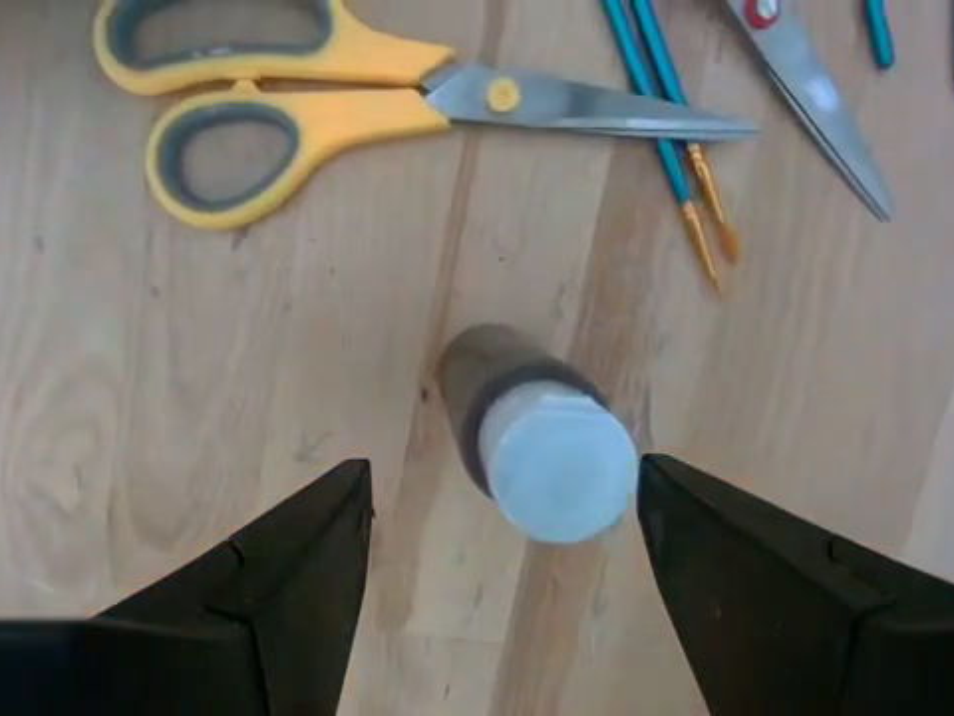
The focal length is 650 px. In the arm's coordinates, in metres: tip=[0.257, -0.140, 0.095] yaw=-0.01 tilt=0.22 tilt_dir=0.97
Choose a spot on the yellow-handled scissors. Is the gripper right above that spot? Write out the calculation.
Yellow-handled scissors: pixel (442, 90)
Spot straight below the gripper: (492, 463)
Offset right in the image ≈ 0.001 m
Offset up in the image ≈ 0.085 m
Image right, in the arm's axes = (cos(yaw), sin(yaw)) = (cos(-0.01), sin(-0.01)) = (1.000, -0.010)
Image up, in the arm's axes = (-sin(yaw), cos(yaw)) = (0.010, 1.000)
Move = offset right * image right + offset up * image up = 0.001 * (1.000, -0.010) + 0.085 * (0.010, 1.000) = (0.002, 0.085) m
New position = tip + move = (0.257, -0.140) + (0.002, 0.085) = (0.259, -0.055) m
Distance to move = sqrt(0.002^2 + 0.085^2) = 0.085 m
Lined up (within 0.02 m)? 0.085 >= 0.02, so no
